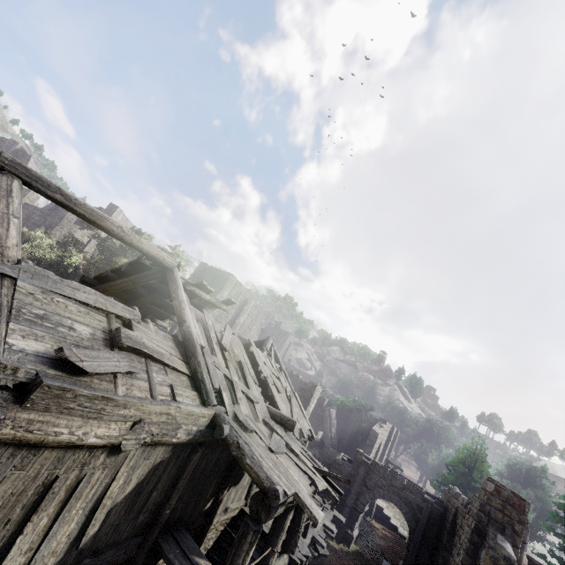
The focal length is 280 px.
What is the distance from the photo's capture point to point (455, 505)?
48.6 feet

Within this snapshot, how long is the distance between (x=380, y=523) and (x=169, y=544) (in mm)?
24964

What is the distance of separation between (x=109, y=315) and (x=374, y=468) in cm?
1991

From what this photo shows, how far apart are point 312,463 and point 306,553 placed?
332 cm

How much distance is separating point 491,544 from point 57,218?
125 ft

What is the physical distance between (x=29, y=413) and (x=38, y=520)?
184cm

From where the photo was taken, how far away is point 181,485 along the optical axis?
685cm

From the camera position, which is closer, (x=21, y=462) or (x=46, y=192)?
(x=21, y=462)

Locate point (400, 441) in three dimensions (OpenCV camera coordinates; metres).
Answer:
(27.59, 37.30, 66.12)

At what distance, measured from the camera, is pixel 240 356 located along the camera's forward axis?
1145 cm

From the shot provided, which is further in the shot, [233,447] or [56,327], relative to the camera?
[233,447]

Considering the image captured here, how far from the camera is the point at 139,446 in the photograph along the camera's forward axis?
17.7ft

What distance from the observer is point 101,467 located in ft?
16.3

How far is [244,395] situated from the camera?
945 cm

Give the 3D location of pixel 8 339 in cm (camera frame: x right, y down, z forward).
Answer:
(-382, 79, 394)

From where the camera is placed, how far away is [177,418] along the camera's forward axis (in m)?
6.28

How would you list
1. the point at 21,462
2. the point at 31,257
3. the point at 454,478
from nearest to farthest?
the point at 21,462 < the point at 31,257 < the point at 454,478

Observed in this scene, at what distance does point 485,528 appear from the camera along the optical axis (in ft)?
32.7

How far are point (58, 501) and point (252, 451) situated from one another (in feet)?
12.2

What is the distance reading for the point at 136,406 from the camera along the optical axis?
5.26 metres

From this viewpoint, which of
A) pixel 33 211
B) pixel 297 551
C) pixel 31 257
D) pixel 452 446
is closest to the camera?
pixel 297 551

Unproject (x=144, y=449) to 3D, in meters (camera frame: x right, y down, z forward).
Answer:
(-2.80, 3.39, 5.72)

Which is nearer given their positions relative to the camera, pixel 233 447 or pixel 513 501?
pixel 233 447
